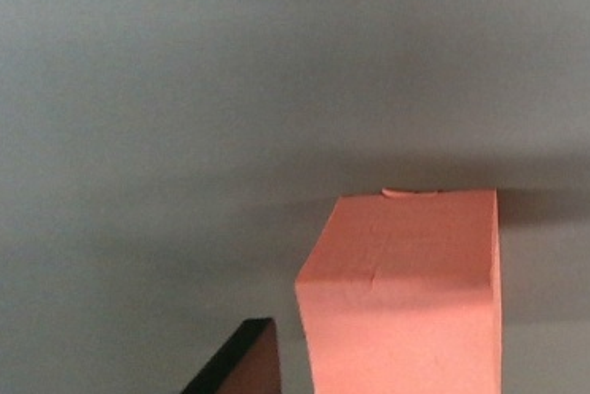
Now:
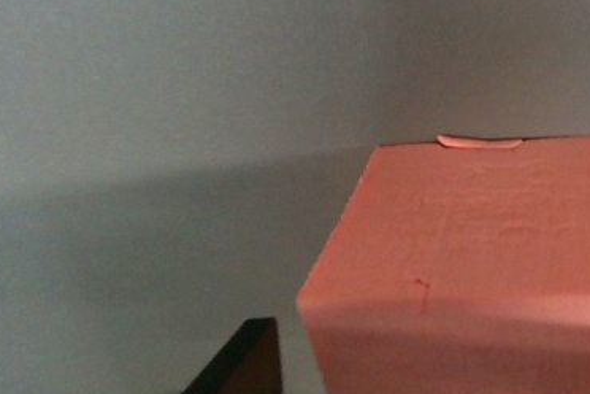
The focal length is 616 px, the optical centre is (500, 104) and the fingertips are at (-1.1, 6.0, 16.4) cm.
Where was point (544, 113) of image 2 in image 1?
[453, 172]
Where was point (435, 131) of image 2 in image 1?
[380, 186]
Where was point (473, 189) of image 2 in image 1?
[404, 221]
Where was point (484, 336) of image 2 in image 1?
[408, 306]
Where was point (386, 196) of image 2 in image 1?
[348, 225]
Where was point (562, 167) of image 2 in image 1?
[464, 207]
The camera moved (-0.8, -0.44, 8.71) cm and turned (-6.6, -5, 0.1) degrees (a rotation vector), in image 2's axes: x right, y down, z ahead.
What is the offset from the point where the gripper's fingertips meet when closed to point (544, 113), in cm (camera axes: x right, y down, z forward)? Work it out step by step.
In image 1: (453, 172)
Lens distortion: small
Corrected for the turn = (453, 172) rotated by (6.6, 5, -0.1) degrees = (507, 101)
Disparity in x = 507 - 544 = -37 px
Pixels from centre = 507 - 500 = 7 px
Depth = (focal length * move right - pixels from centre * move ahead) / disparity = (616 * (-0.8) - 7 * 8.71) / (-37) = (-492.8 - 60.97) / (-37) = -553.77 / (-37) = 15.0 cm
Right of the camera = (x - centre x) * depth / focal length = (544 - 500) * 15.0 / 616 = 1.1 cm
Down from the camera = (y - centre y) * depth / focal length = (113 - 104) * 15.0 / 616 = 0.2 cm
From the fingertips = (right, down, depth) - fingertips = (1.1, 0.2, 15.0) - (-1.1, 6.0, 16.4) = (2.2, -5.8, -1.4) cm
Between the fingers? no
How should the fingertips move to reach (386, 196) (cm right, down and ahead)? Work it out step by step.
In image 1: (348, 225)
Lens distortion: small
Corrected for the turn = (348, 225) rotated by (6.6, 5, -0.1) degrees = (406, 151)
Disparity in y = 151 - 196 = -45 px
Pixels from centre = 151 - 104 = 47 px
Depth = (focal length * move down - pixels from centre * move ahead) / disparity = (616 * (-0.44) - 47 * 8.71) / (-45) = (-271.04 - 409.37) / (-45) = -680.41 / (-45) = 15.1 cm
Right of the camera = (x - centre x) * depth / focal length = (386 - 500) * 15.1 / 616 = -2.8 cm
Down from the camera = (y - centre y) * depth / focal length = (196 - 104) * 15.1 / 616 = 2.3 cm
From the fingertips = (right, down, depth) - fingertips = (-2.8, 2.3, 15.1) - (-1.1, 6.0, 16.4) = (-1.7, -3.7, -1.3) cm
Between the fingers? no
